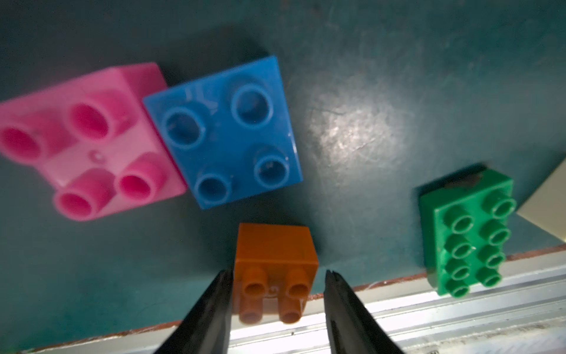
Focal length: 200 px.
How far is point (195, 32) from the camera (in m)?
0.053
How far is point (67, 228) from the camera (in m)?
0.076
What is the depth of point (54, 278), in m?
0.088
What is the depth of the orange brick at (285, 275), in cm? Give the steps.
Actual size: about 3.1 cm
Edges: (233, 273), (315, 277)
Size in the image = sqrt((315 - 233)^2 + (277 - 273)^2) = 82 px
Distance = focal length * actual size / size in the image = 200 * 3.1 / 82 = 7.6 cm
